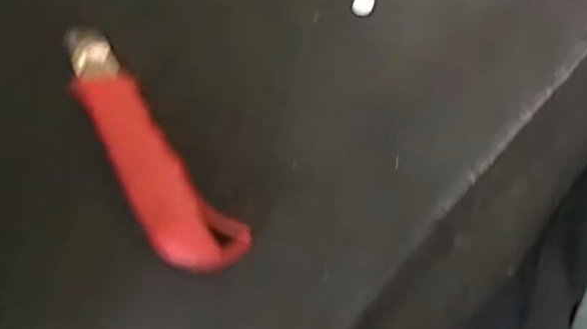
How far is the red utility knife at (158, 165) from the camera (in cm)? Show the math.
Edges: (66, 37), (235, 263)
Actual size across the line of sight ~ 15.5 cm
Size in the image = sqrt((235 - 66)**2 + (263 - 37)**2) = 282 px
Focal length ~ 630 px
Depth = focal length * actual size / size in the image = 630 * 15.5 / 282 = 34.6 cm
